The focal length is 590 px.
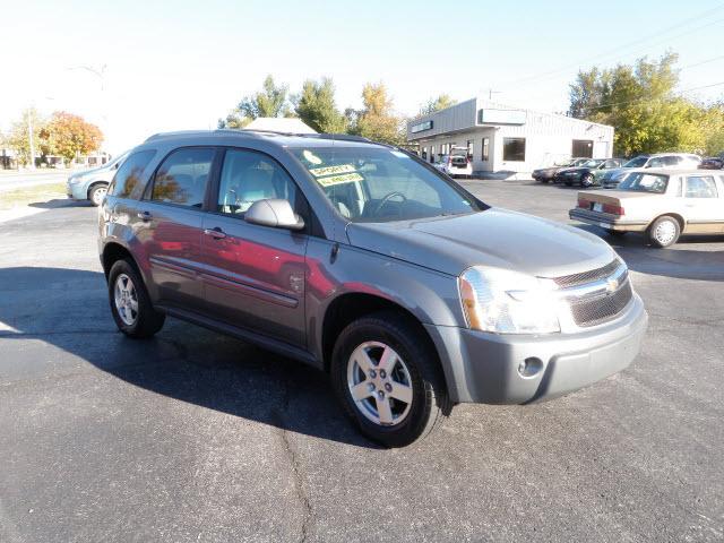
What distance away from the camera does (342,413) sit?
383 centimetres

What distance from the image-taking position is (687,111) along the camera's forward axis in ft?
154

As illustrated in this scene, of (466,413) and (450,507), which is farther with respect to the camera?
(466,413)

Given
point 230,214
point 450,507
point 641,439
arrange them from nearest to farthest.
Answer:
point 450,507, point 641,439, point 230,214

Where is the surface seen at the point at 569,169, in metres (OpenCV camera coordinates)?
(11.36, -5.60, 32.16)

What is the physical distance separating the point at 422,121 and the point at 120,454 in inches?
2211

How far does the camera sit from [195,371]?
4590 mm

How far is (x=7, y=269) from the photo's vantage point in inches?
340

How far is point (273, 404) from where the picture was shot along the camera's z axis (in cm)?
399

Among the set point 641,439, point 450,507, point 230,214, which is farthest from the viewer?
point 230,214

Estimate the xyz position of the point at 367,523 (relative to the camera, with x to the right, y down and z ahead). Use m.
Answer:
(0.02, 1.16, 2.71)

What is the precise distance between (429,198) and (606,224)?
8.11 meters

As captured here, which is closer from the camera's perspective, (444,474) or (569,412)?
(444,474)

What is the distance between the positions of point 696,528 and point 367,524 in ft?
4.88

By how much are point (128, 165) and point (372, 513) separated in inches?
160

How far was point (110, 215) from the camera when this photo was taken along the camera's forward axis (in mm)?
5383

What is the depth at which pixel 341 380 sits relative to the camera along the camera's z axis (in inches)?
139

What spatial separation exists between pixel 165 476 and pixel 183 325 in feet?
9.51

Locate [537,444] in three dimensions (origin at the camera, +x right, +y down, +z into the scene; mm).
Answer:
(1036, 1016, 3461)

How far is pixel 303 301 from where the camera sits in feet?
11.8

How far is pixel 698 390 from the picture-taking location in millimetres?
4230

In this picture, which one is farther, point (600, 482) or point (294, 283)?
point (294, 283)

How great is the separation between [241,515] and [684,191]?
1115cm
